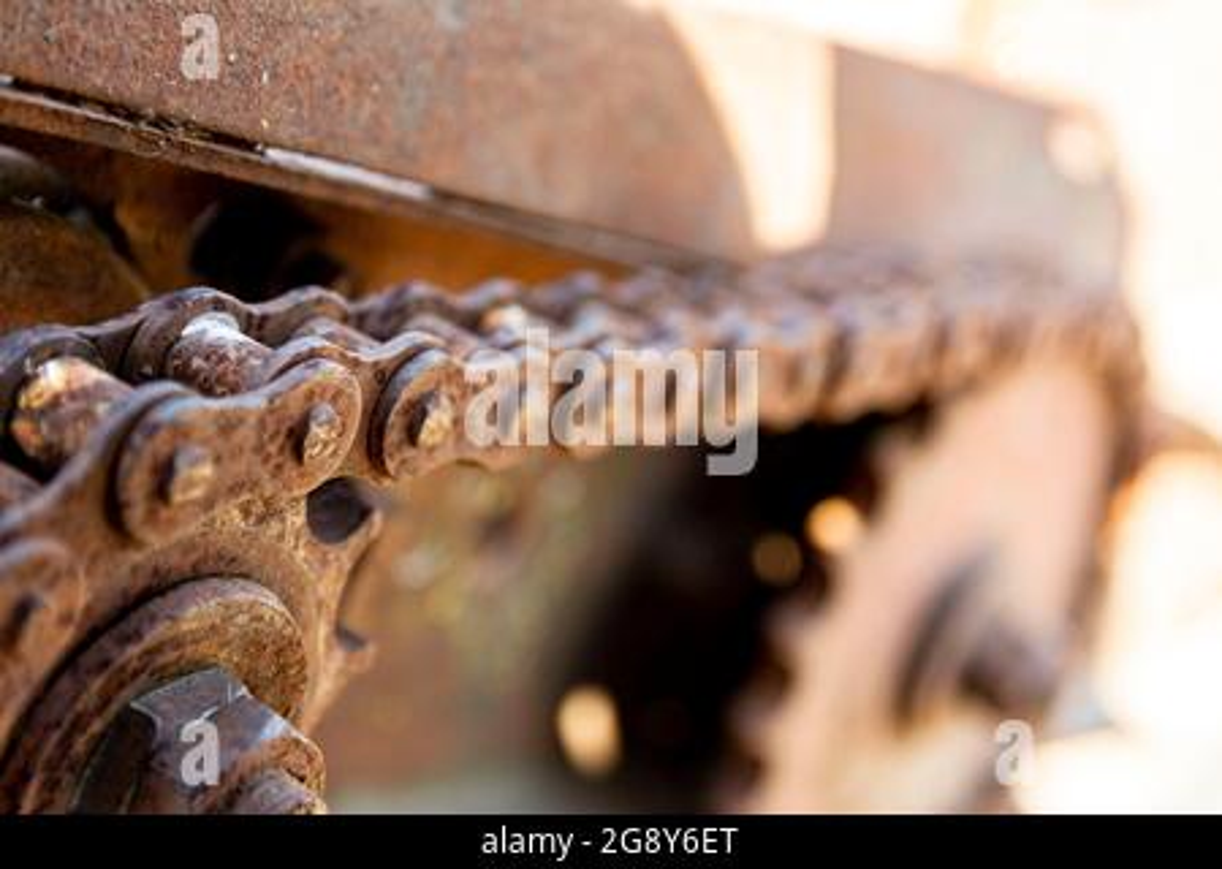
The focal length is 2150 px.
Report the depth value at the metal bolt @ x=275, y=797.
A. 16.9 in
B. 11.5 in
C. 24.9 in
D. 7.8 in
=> A.
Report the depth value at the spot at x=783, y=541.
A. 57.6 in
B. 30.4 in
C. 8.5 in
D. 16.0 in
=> B.
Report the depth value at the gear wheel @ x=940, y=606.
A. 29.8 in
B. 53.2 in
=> A.
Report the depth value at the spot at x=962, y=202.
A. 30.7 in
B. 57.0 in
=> A.
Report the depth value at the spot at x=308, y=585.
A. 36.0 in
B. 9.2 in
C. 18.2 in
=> C.
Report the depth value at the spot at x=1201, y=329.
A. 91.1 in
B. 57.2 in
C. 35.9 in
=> C.
